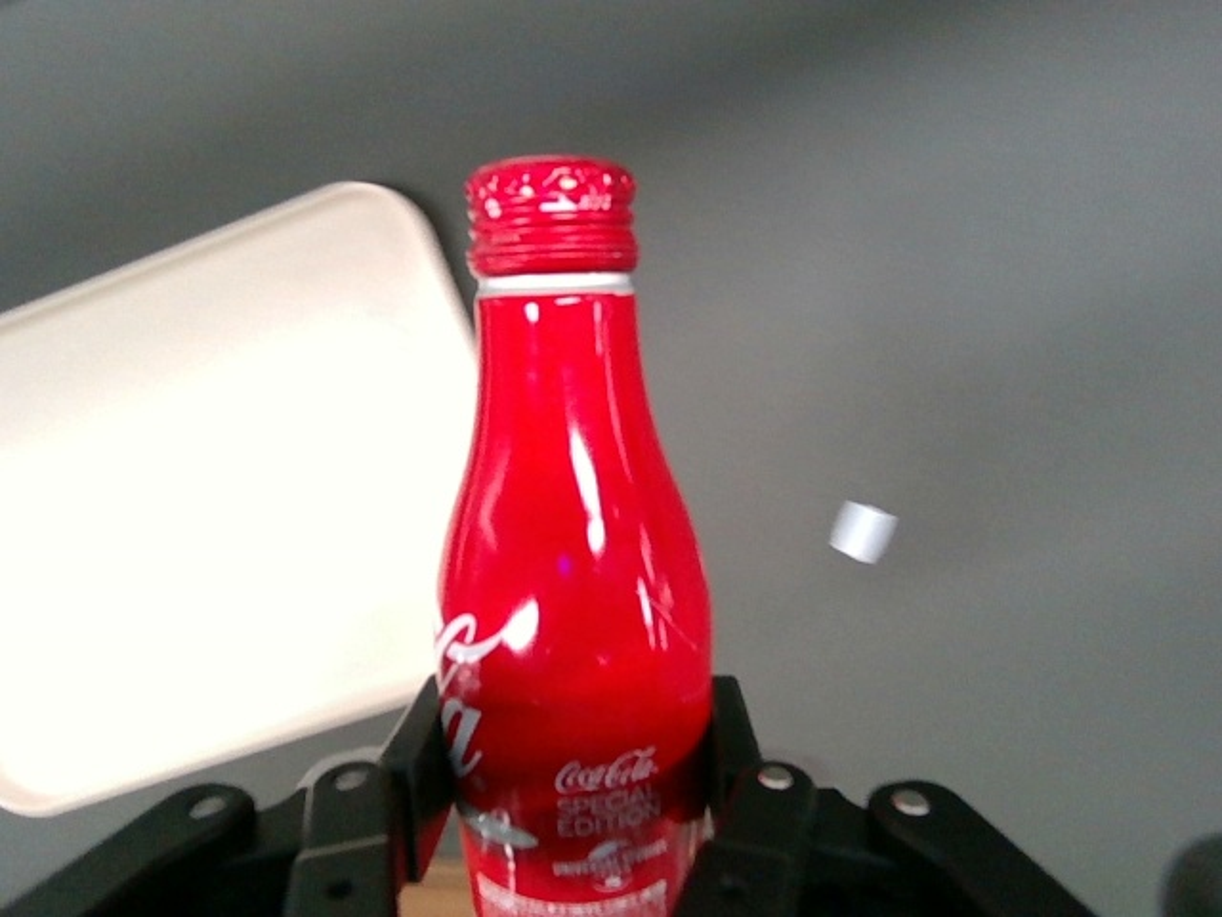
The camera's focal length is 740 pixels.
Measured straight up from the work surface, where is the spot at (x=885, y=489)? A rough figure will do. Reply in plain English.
It's 0 cm up.
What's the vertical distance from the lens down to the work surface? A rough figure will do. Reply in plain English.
It's 38 cm up.
